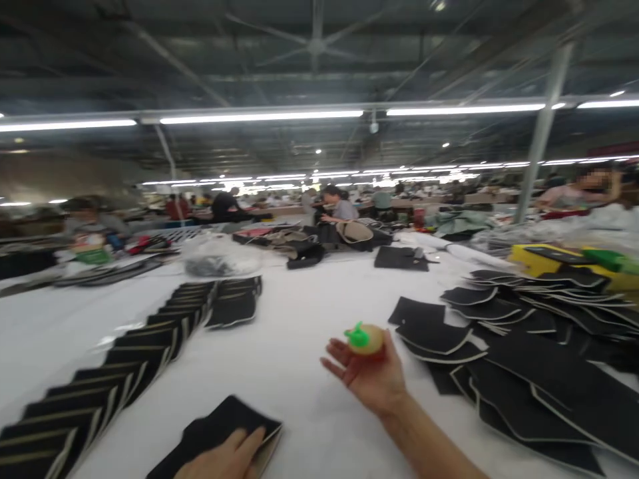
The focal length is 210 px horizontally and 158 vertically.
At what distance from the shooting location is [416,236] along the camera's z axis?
122.5 centimetres

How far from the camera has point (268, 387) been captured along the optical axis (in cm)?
37.6

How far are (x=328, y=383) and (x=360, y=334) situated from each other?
19.1 cm

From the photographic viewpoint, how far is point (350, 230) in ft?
3.765

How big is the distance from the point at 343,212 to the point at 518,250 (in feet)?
4.970

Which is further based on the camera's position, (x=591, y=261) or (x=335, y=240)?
(x=335, y=240)

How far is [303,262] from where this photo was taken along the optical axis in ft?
3.170

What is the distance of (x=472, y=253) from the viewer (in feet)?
2.965

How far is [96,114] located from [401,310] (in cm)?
194.5

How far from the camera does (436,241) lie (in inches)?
43.44

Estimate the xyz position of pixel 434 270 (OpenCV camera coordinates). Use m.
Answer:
(0.469, 0.168, 0.800)

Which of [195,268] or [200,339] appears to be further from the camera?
[195,268]

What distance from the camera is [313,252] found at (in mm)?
1058

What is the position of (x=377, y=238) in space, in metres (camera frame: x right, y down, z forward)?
(0.381, -0.010, 1.307)

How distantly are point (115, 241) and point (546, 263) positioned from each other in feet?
7.858

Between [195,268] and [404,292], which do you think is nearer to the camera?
[404,292]

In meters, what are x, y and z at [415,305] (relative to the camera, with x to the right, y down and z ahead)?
(0.268, 0.246, 0.552)

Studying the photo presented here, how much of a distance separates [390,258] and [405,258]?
0.062 m

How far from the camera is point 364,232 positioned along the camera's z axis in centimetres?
110.2

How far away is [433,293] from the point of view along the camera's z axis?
630 mm

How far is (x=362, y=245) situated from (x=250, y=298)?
2.189 ft
